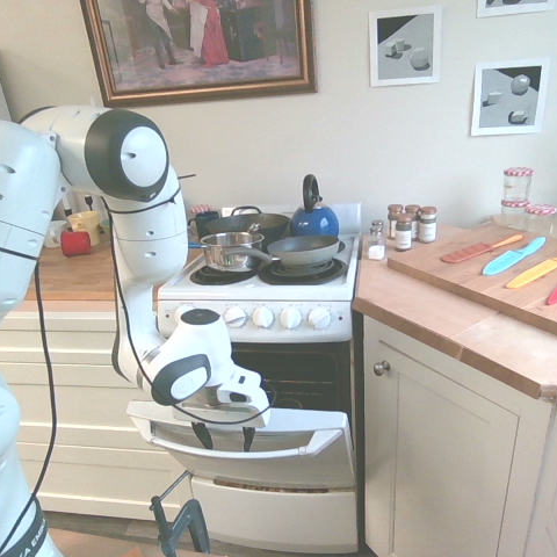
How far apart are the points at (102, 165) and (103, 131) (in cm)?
3.5
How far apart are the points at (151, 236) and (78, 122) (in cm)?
17.5
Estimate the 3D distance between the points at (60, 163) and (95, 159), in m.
0.060
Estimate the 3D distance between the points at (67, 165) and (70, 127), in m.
0.042
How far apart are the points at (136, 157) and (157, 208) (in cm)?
12.3
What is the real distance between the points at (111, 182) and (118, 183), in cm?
0.7
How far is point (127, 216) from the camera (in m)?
0.622
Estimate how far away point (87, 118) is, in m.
0.505
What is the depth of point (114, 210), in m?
0.628
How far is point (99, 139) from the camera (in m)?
0.489
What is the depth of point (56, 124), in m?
0.522
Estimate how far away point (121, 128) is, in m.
0.496
